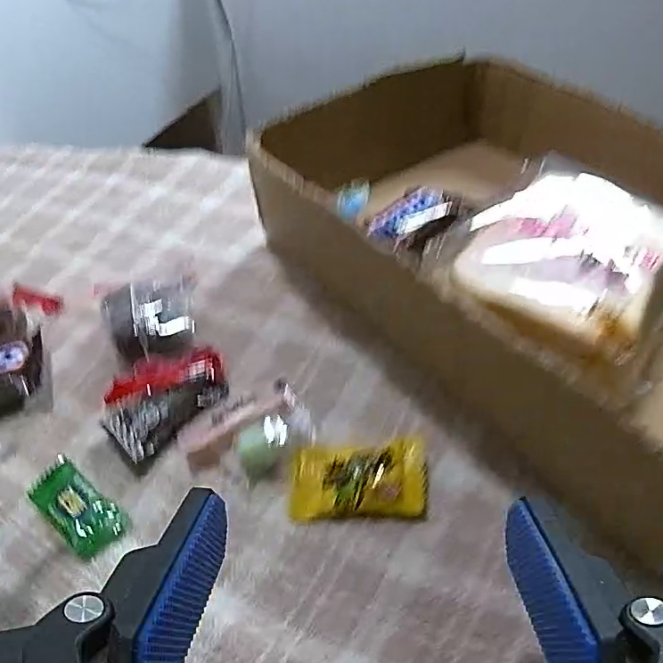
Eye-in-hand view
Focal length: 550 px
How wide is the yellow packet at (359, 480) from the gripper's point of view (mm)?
25 mm

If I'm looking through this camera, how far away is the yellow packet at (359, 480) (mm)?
186 mm

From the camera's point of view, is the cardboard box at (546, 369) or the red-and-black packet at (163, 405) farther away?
The red-and-black packet

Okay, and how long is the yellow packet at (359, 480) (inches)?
2 in

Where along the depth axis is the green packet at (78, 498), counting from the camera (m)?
0.19 m

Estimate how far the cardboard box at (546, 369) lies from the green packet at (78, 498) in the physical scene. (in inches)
7 in

